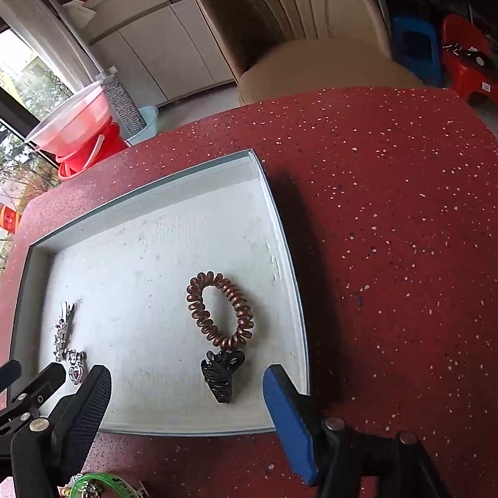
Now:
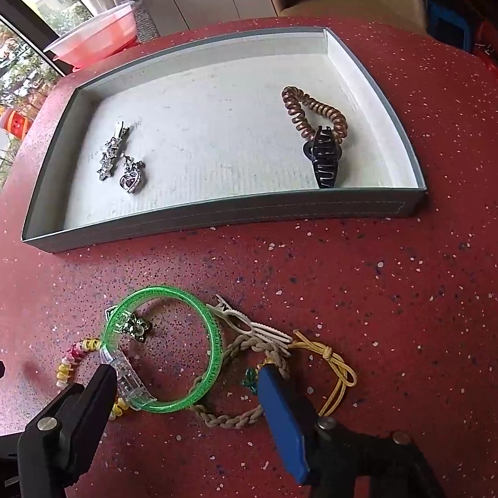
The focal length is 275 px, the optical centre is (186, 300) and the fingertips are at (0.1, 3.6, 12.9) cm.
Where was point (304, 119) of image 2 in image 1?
[208, 321]
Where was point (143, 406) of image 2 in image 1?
out of view
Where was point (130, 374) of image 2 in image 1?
out of view
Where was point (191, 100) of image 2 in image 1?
[121, 277]
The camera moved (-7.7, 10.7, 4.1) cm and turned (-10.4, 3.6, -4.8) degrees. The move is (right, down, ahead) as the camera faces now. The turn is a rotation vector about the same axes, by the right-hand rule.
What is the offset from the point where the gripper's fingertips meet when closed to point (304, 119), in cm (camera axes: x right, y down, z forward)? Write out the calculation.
Match in image 1: (208, 321)
Lens distortion: too large to triangulate
Depth by eye ~ 14.4 cm
Right of the camera ~ 8.0 cm
Down from the camera ~ -12.3 cm
Offset = (right, down, depth) - fingertips = (8.0, -12.3, 14.4) - (0.1, 3.6, 12.9) = (7.9, -15.9, 1.5) cm
Is that point where the fingertips would close? no
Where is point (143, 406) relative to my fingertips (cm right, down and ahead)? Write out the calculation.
Match in image 1: out of view, so can't triangulate
Depth by eye ~ 15.0 cm
Right of the camera ~ -2.5 cm
Down from the camera ~ 6.2 cm
Offset = (right, down, depth) - fingertips = (-2.5, 6.2, 15.0) - (0.1, 3.6, 12.9) = (-2.6, 2.6, 2.1) cm
Is that point where the fingertips would close? no
